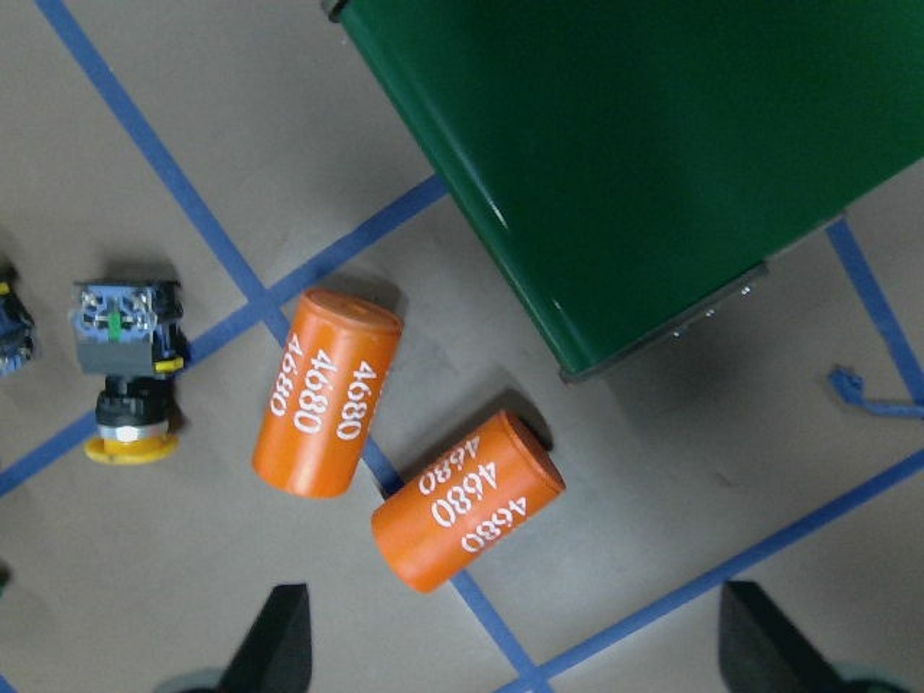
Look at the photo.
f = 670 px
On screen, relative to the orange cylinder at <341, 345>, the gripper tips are lower.
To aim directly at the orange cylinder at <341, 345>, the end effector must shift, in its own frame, up.
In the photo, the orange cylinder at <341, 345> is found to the left of the gripper.
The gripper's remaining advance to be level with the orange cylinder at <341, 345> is 0.112 meters.
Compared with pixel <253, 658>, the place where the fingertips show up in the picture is higher.
